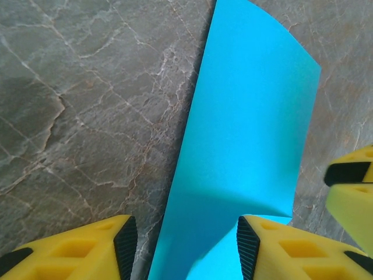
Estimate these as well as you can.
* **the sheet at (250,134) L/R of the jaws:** Right.
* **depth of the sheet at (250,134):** 12.5 cm.
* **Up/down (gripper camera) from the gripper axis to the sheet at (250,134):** Up.
